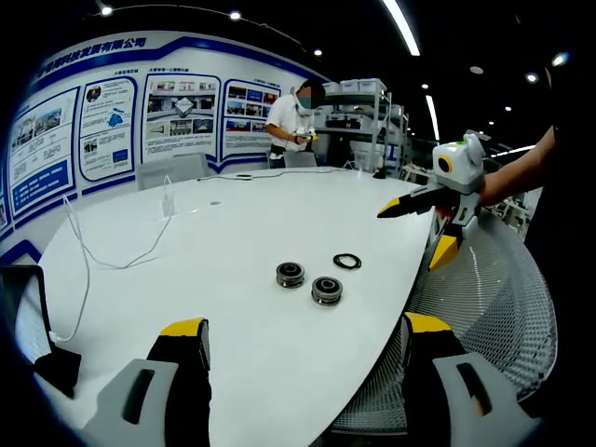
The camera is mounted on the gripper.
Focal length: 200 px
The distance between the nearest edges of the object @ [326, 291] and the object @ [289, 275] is 0.021 m.
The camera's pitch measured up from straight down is 67°.
